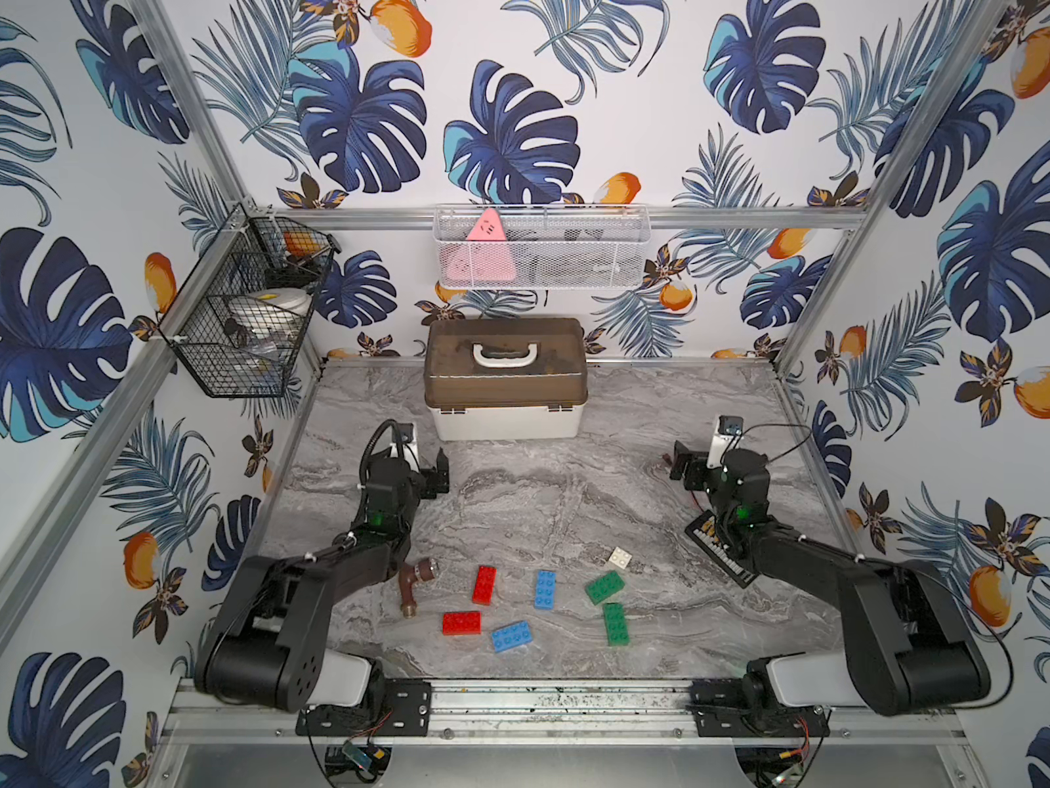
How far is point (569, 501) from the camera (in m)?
0.995
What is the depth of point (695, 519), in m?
0.960
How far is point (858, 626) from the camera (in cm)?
46.6
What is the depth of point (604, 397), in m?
1.170
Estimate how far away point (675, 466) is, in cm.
85.5
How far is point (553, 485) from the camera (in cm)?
101.6
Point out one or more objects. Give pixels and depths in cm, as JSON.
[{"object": "small white lego brick", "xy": [619, 557], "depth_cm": 90.3}, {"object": "red lego brick upright", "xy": [485, 575], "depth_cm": 88.1}, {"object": "red lego brick flat", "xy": [453, 621], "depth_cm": 83.2}, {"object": "brown lidded storage box", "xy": [506, 384], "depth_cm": 95.5}]
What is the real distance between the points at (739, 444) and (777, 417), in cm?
13.2
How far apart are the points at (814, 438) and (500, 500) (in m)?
0.757
